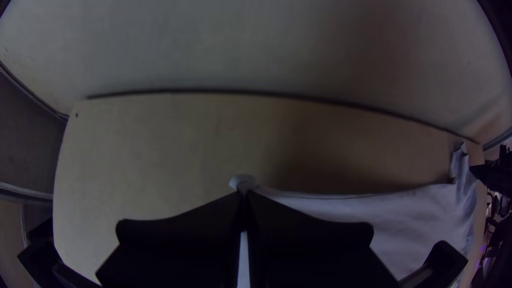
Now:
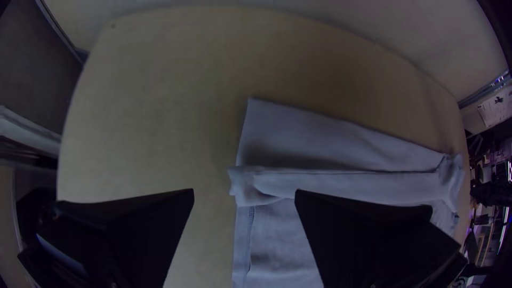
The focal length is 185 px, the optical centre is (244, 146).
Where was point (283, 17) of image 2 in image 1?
[286, 111]
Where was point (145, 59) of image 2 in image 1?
[107, 191]
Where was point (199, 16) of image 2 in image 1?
[164, 119]
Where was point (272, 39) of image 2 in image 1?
[262, 166]
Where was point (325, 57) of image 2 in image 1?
[338, 185]
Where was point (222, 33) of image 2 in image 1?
[189, 161]
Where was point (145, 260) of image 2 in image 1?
on the gripper
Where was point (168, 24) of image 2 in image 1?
[127, 134]
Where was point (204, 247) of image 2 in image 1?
out of view
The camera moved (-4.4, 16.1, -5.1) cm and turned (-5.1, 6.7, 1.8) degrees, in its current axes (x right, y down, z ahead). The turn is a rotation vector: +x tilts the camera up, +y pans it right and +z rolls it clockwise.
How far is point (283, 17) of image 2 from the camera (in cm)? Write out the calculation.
Same point in image 1: (286, 111)
Lens distortion: too large to triangulate
Depth by eye ≈ 25.4 cm
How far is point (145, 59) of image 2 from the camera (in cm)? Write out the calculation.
Same point in image 1: (107, 191)
Lens distortion: too large to triangulate
Depth by eye ≈ 20.2 cm
